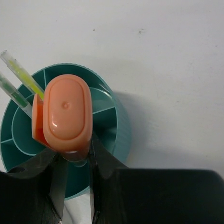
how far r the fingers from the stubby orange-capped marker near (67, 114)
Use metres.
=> 0.061 metres
